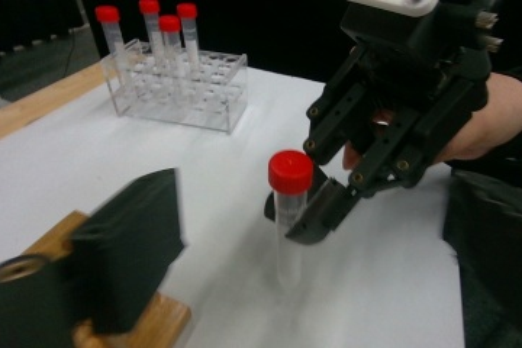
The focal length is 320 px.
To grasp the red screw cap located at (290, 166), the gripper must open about 2.1 centimeters.
